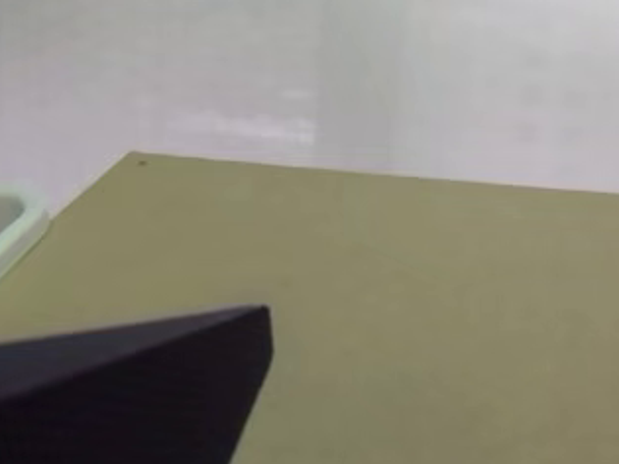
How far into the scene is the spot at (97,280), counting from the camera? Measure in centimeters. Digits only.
36.7
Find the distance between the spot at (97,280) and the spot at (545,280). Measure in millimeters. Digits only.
252
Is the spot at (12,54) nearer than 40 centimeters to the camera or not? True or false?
False.
